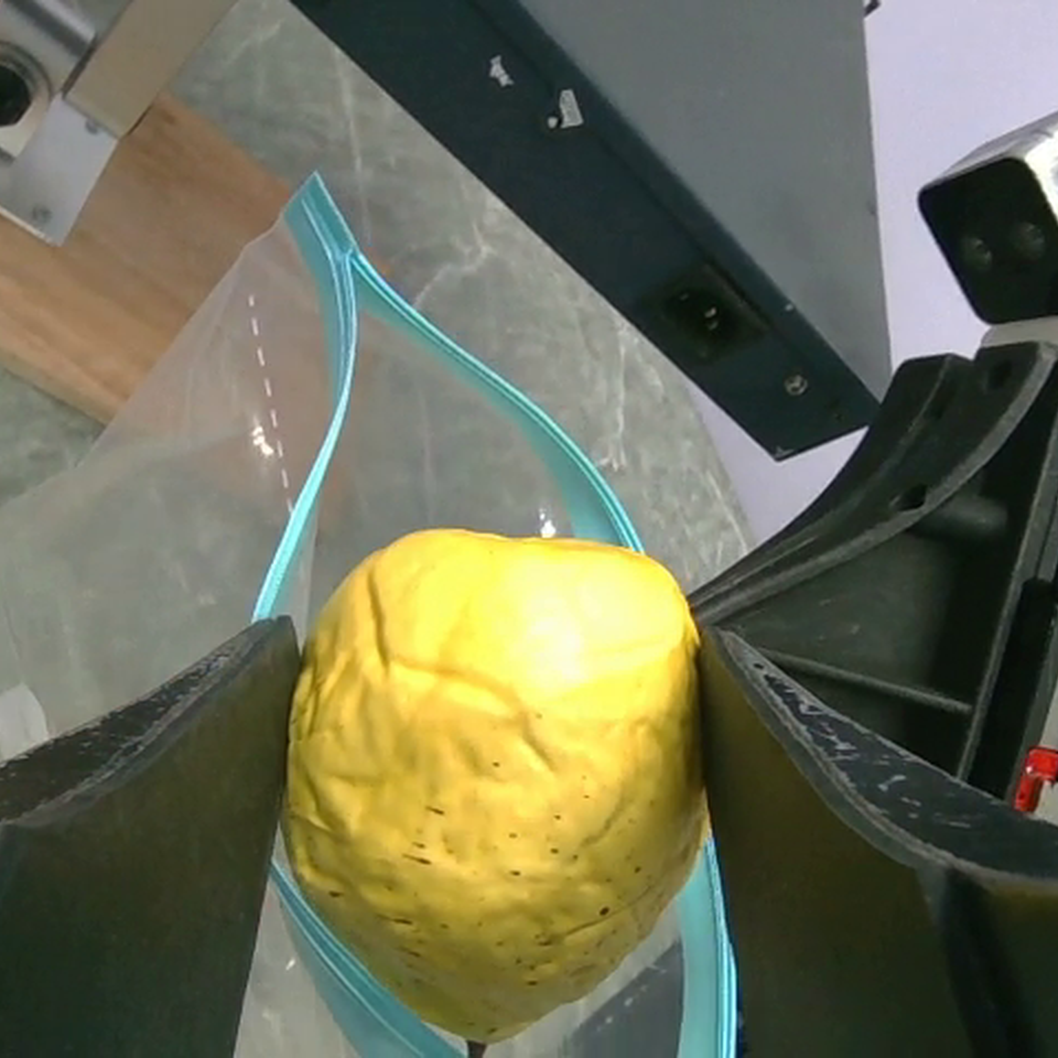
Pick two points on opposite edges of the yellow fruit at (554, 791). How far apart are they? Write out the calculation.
Real size ≈ 5.6 cm
Opposite edges: (290, 771), (703, 803)
Apparent size = √((703 − 290)² + (803 − 771)²) = 414 px
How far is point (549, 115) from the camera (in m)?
0.225
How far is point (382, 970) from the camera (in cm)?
12.7
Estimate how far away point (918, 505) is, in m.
0.190
